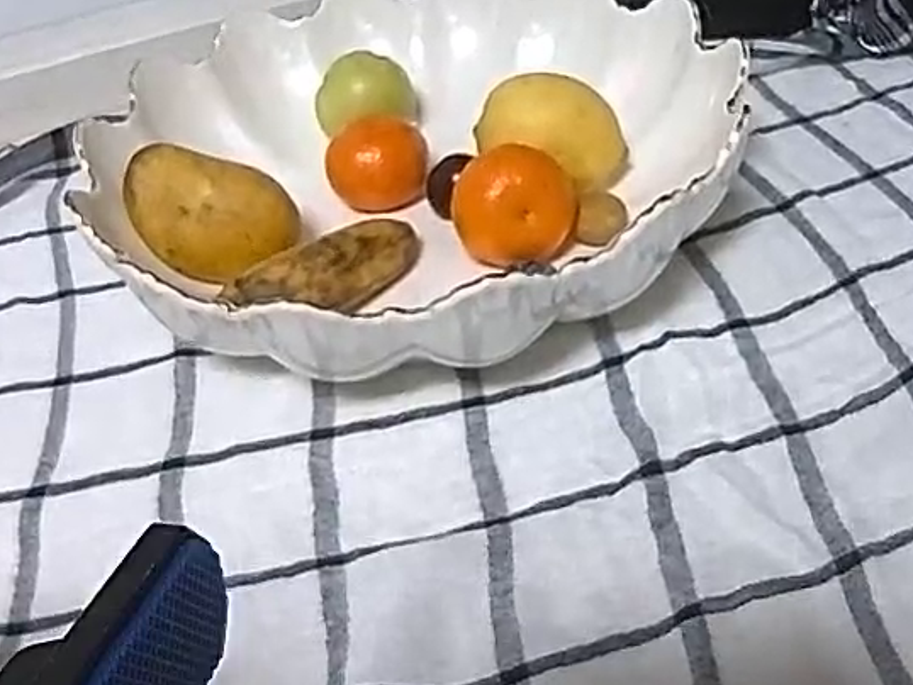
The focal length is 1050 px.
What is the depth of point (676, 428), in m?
0.35
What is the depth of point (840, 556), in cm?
30.2
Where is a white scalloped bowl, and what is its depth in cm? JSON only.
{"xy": [681, 107], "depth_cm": 46.5}
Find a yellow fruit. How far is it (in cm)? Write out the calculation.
Pixel: (548, 124)
Edges: (487, 99), (627, 156)
Size in pixels = √((627 - 487)² + (156 - 99)²) = 151 px
Actual size ≈ 6.4 cm
Distance = focal length × actual size / size in pixels = 1050 × 6.4 / 151 = 44.5 cm
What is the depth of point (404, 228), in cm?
41.5
